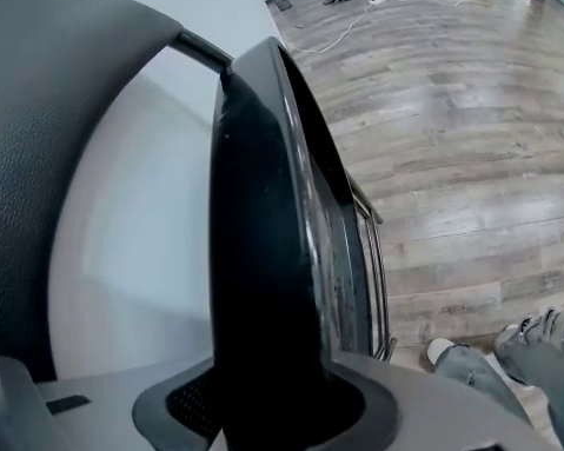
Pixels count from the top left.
| depth reading for pixel column 411, row 174 (cm) | 68 |
| depth reading for pixel column 369, row 160 (cm) | 77 |
| depth reading for pixel column 345, row 126 (cm) | 86 |
| depth reading for pixel column 422, row 312 (cm) | 54 |
